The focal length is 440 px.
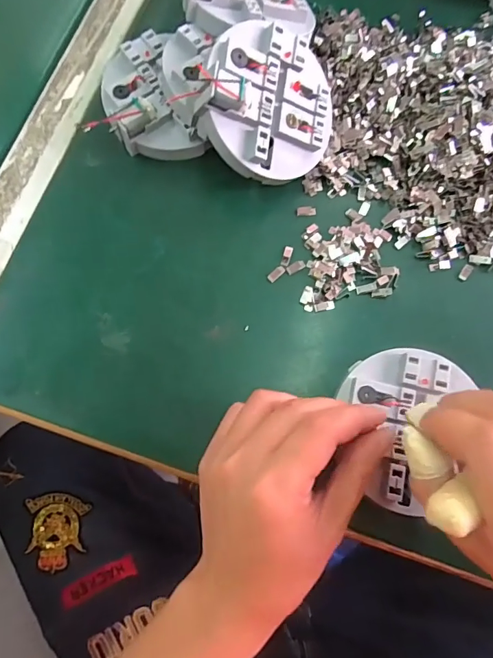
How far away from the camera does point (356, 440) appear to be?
0.236 m

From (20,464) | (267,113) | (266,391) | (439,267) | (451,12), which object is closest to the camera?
(266,391)

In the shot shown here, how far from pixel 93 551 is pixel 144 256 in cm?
32.2

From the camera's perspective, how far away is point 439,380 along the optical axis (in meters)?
0.282

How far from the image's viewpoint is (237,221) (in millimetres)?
328

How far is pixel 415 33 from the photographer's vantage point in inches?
14.85

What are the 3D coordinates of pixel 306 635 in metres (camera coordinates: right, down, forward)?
(0.055, 0.283, 0.405)

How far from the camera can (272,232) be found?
32.6cm

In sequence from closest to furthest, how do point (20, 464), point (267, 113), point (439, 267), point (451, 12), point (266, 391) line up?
point (266, 391)
point (267, 113)
point (439, 267)
point (451, 12)
point (20, 464)

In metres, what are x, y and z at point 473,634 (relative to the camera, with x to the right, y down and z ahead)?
(0.206, 0.276, 0.397)

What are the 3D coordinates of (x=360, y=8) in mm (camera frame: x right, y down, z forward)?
(101, -282, 386)

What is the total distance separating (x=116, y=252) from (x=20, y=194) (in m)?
0.089

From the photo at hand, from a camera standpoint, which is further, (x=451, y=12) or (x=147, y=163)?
(x=451, y=12)

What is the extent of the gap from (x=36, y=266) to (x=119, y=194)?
7.9 cm

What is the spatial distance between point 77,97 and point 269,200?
178mm

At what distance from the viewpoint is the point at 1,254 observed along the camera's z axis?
315 millimetres

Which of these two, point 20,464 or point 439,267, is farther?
point 20,464

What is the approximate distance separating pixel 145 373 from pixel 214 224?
121mm

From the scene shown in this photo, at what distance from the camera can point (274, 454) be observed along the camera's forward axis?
0.218 metres

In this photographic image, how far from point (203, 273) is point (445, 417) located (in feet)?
0.615

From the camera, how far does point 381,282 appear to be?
12.47 inches

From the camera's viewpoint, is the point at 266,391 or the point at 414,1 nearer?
the point at 266,391

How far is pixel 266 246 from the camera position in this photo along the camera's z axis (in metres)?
0.323
